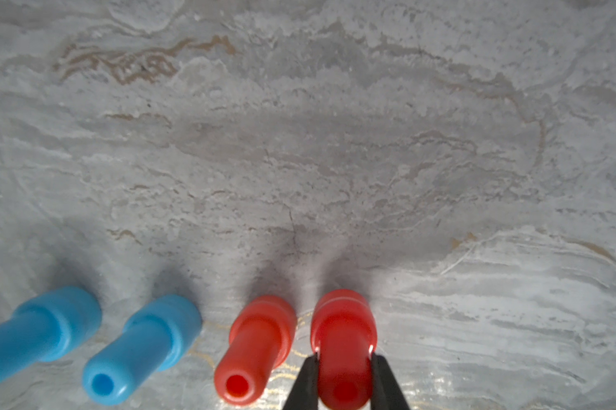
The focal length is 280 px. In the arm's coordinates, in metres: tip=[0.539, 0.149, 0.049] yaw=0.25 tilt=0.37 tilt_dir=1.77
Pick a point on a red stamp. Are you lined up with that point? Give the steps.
Red stamp: at (343, 329)
Going straight down, the gripper lands at: (349, 373)
Gap right in the image ≈ -0.002 m
Gap up in the image ≈ 0.013 m
Image right, in the arm's axes = (cos(yaw), sin(yaw)) = (cos(0.25), sin(0.25)) = (0.969, 0.247)
Image up, in the arm's axes = (-sin(yaw), cos(yaw)) = (-0.247, 0.969)
Move = gap right × image right + gap up × image up = -0.002 × (0.969, 0.247) + 0.013 × (-0.247, 0.969) = (-0.005, 0.012) m
Target = tip + move = (0.539, 0.149) + (-0.005, 0.012) = (0.534, 0.161) m
Distance to move = √((-0.005)² + 0.012²) = 0.013 m
Lined up (within 0.02 m)? 0.013 < 0.02, so yes
